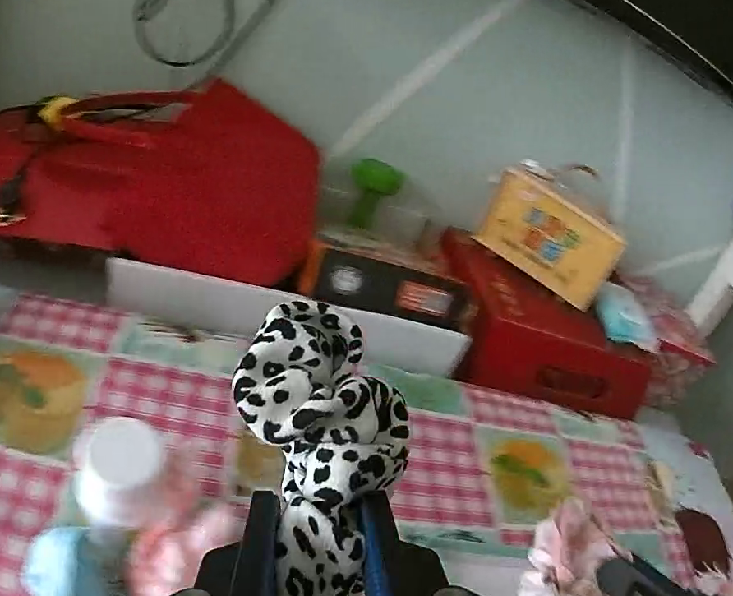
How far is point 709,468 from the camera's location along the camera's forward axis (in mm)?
605

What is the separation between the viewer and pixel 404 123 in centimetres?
74.0

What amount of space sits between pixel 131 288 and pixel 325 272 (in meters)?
0.209

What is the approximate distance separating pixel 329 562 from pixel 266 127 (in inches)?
25.28

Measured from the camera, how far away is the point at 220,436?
0.394 meters

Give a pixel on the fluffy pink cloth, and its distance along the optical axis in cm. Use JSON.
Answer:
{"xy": [172, 544], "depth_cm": 24.8}

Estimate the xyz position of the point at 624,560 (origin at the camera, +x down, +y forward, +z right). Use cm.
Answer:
(11.8, 19.4, 12.8)

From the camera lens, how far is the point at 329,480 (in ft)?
0.349

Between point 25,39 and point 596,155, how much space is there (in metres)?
0.925

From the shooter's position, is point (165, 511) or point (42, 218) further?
point (42, 218)

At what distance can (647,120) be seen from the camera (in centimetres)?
73.3

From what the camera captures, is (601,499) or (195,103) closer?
(601,499)

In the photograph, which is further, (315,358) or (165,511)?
(165,511)

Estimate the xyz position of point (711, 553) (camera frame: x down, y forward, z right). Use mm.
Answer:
(291, 463, 446)

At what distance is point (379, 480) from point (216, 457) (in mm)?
306

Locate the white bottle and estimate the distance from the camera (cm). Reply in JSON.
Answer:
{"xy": [117, 466], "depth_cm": 24.1}

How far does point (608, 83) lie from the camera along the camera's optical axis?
2.301 ft

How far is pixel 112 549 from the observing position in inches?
10.19

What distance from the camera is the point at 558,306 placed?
0.723m

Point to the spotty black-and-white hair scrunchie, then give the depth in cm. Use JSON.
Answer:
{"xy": [321, 436], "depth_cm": 11.1}
